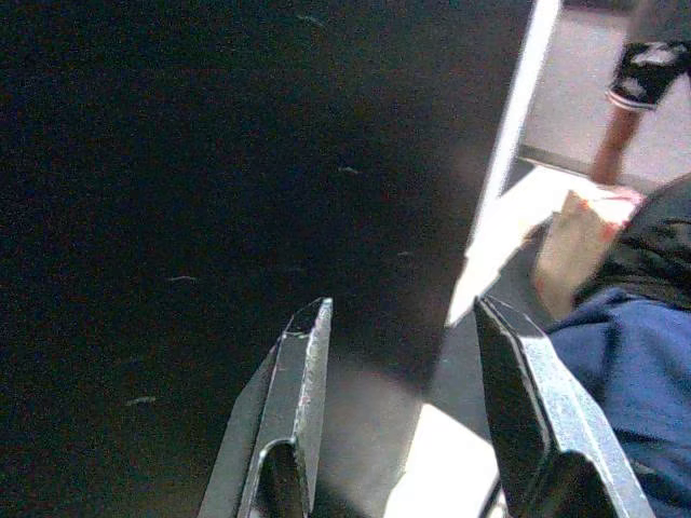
Could you figure out which of the spot at (621, 266) and the spot at (419, 477) is farther away? -> the spot at (419, 477)
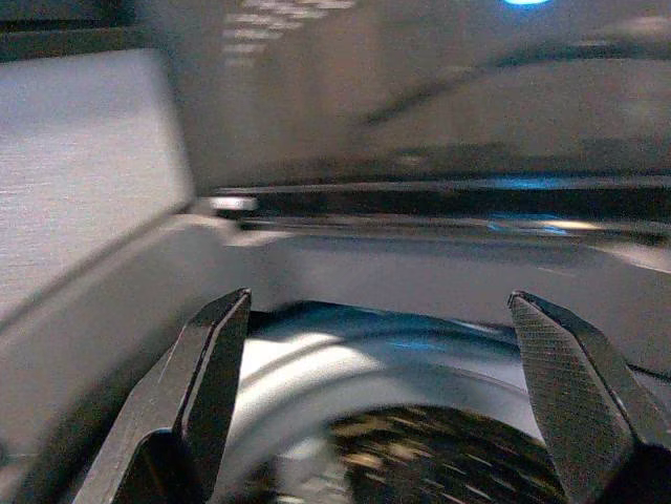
Could you figure out which of the spot at (94, 159) and the spot at (261, 373) is farther away? -> the spot at (94, 159)
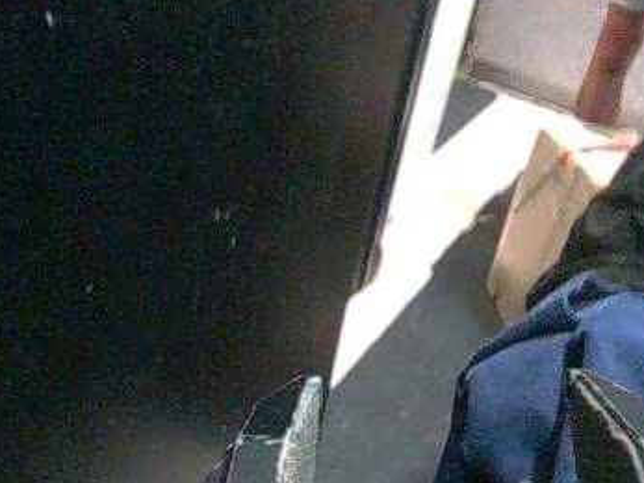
Could you figure out which of the spot at (171, 194) and the spot at (275, 164) is farther away? -> the spot at (275, 164)
